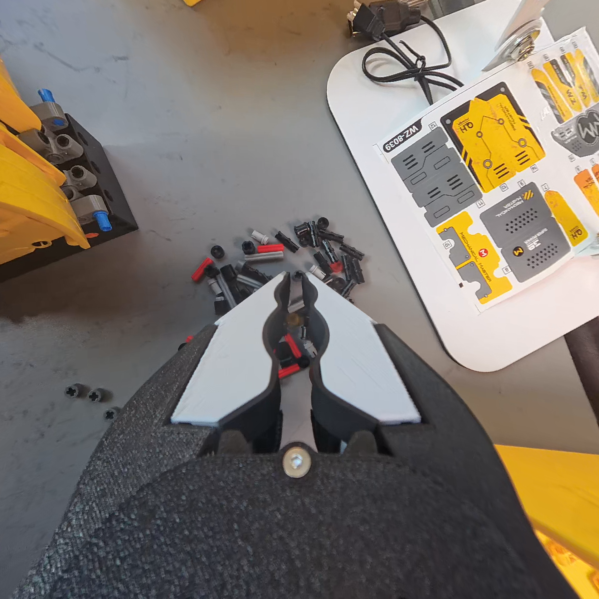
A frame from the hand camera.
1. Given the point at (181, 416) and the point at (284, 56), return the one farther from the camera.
The point at (284, 56), by depth.
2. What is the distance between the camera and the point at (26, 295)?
0.144 metres or so.
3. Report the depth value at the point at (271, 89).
I'd estimate 0.162 metres.
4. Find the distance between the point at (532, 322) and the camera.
0.166 metres from the camera.
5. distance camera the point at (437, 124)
It's roughly 0.157 metres from the lens.
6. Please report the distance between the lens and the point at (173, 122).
0.156 metres from the camera.
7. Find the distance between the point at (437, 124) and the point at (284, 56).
Around 0.108 metres.
